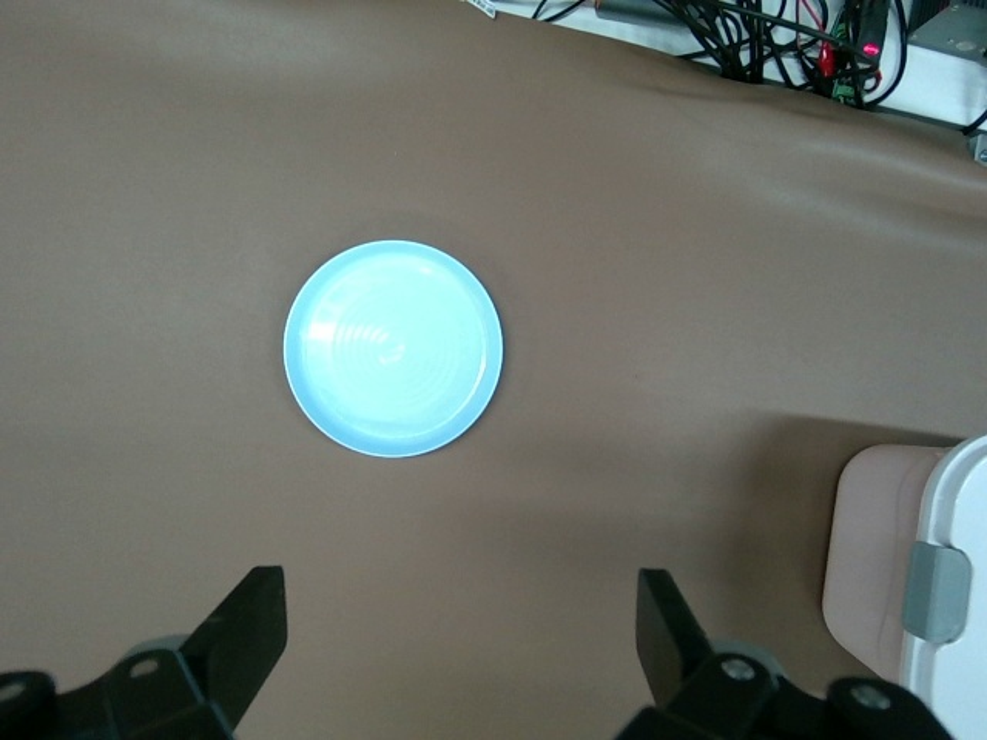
**Let me know the depth of the white lidded box.**
It's about 411 mm away.

**The blue plate — how wide is it in reality?**
Best guess: 186 mm.

**How far away from the viewer does the blue plate sit?**
522 mm.

**Now find how far the blue plate at (394, 350) is from the white lidded box at (926, 572).**
Best guess: 433 mm.

